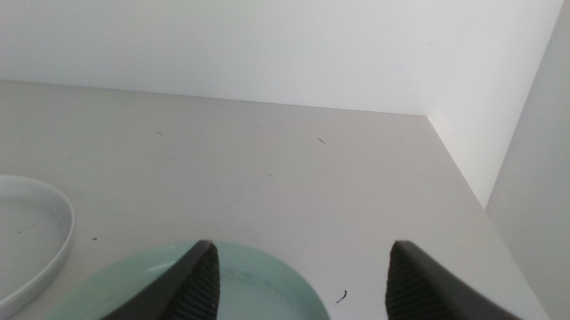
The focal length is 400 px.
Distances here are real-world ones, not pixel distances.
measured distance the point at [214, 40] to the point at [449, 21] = 32.6 cm.
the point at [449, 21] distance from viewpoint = 54.9 cm.
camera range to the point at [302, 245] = 36.2 cm.
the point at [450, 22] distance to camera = 55.0 cm.
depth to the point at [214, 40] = 57.8 cm.
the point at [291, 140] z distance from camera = 53.1 cm.
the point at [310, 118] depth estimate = 58.9 cm.
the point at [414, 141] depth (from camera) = 55.2 cm.
